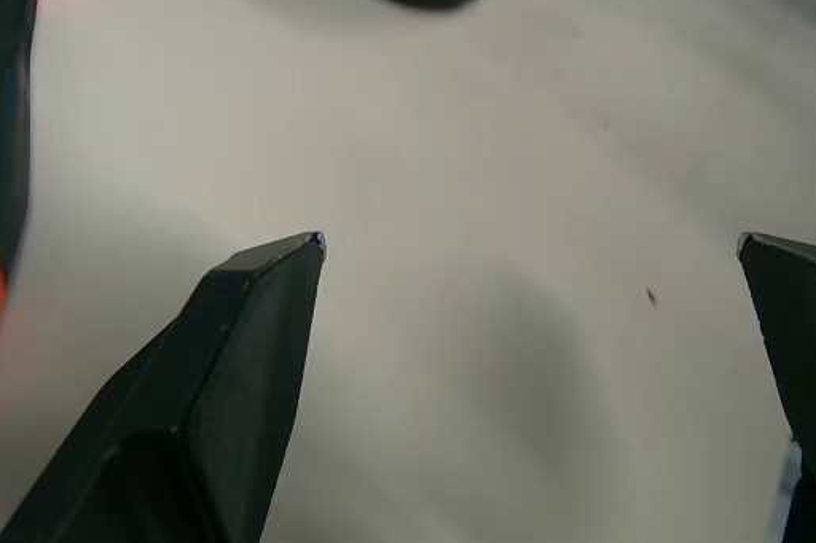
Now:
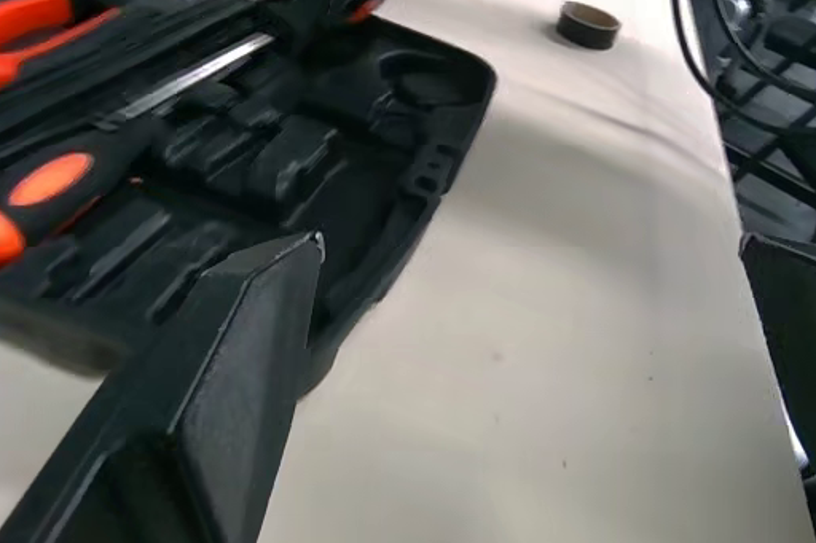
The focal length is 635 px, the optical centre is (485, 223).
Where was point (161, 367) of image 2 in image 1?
on the gripper
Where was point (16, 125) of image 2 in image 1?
out of view
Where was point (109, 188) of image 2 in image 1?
out of view
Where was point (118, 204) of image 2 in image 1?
out of view
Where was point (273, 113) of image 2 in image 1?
out of view
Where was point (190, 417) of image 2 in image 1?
on the gripper
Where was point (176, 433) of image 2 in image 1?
on the gripper
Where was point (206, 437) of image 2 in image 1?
on the gripper
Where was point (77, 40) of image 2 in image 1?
out of view
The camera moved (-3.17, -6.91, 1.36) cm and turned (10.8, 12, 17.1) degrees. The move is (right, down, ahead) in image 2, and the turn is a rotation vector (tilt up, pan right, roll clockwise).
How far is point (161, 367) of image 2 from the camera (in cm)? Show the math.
Match in image 1: it moves with the camera, so can't triangulate
Estimated depth ≈ 6.4 cm
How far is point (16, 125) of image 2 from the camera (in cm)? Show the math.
Match in image 1: out of view, so can't triangulate
Estimated depth ≈ 20.2 cm
